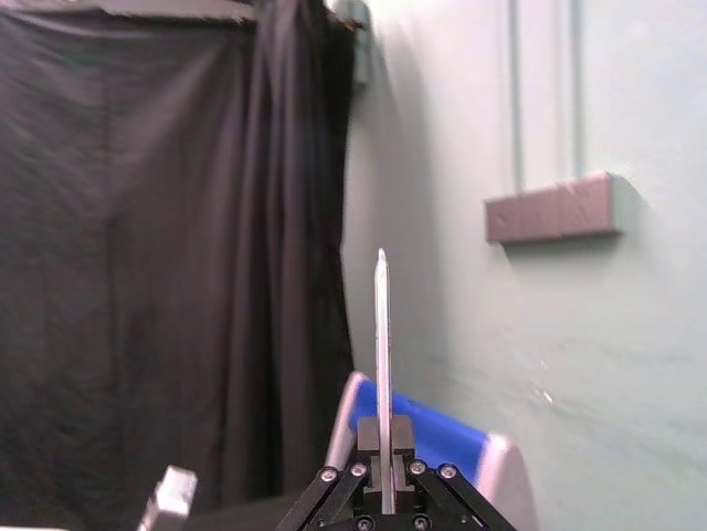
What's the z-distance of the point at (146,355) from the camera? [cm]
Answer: 118.7
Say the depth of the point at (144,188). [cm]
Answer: 119.9
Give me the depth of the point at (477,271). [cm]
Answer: 93.8
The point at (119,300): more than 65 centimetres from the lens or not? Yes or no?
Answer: yes
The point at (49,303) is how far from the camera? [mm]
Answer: 1160
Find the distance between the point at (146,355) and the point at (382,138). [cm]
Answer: 90.2
